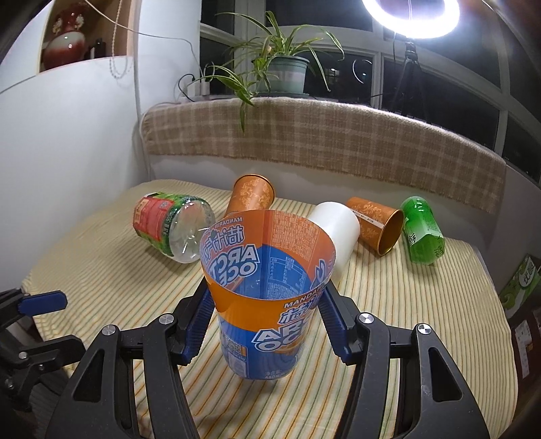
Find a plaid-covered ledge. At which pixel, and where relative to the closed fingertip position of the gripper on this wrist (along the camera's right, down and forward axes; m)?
(321, 134), offset (0.099, -0.200, 0.214)

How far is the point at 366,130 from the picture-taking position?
31.0cm

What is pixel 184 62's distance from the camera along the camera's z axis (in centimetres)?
52.2

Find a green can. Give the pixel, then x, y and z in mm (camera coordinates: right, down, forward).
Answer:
[422, 234], at (216, 13, 229)

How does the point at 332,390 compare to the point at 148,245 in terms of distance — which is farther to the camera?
the point at 148,245

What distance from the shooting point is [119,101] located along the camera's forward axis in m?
0.378

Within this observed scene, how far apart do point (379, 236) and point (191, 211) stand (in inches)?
9.21

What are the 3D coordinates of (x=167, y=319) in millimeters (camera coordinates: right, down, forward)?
(-41, 40, 74)

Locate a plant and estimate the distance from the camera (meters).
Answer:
(280, 64), 0.383 meters

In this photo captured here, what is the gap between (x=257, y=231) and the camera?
12.4 cm

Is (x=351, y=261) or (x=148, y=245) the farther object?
(x=148, y=245)

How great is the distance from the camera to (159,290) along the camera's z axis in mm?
217

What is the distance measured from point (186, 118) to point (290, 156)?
10.43 inches

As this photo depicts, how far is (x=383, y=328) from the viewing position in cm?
6.6

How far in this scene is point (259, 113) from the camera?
363 mm

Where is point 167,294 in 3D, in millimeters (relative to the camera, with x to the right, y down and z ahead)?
(-116, 81, 213)

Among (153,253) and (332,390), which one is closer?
(332,390)

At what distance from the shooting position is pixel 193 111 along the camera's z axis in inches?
15.87

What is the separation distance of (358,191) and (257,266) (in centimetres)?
32.2

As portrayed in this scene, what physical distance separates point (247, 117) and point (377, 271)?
14.05 inches
